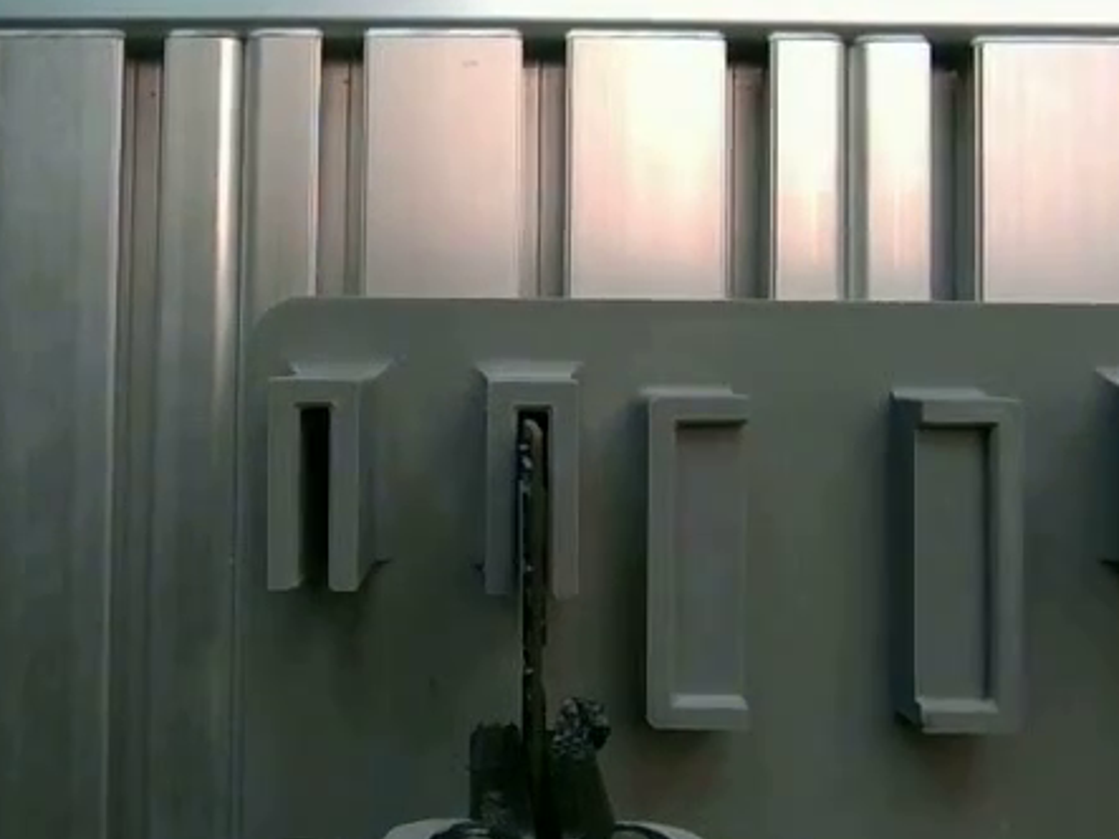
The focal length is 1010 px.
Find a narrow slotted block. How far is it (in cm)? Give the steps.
Pixel: (958, 438)
Endpoints: (956, 390), (956, 731)
Apparent span = 731 - 390 = 341 px
True span ≈ 6.0 cm
Depth = focal length · true span / apparent span = 1010 · 6.0 / 341 = 17.8 cm
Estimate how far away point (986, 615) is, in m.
0.176
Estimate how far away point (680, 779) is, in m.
0.185
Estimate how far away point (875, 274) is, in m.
0.193
